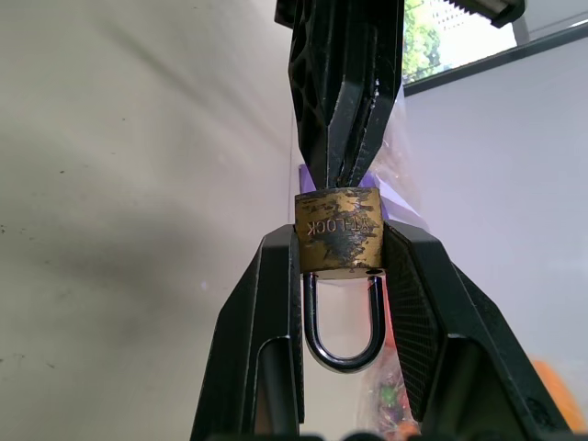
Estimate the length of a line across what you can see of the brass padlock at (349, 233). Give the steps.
Physical span ~ 2.2 cm
Endpoints: (298, 235), (382, 232)
Span in pixels = sqrt((382 - 298)**2 + (235 - 232)**2) = 84 px
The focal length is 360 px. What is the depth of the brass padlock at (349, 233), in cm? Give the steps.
Depth = focal length * physical span / span in pixels = 360 * 2.2 / 84 = 9.4 cm
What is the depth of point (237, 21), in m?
0.330
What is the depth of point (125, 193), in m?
0.183
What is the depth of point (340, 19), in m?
0.100
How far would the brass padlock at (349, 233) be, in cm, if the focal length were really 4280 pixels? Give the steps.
Depth = focal length * physical span / span in pixels = 4280 * 2.2 / 84 = 112.1 cm
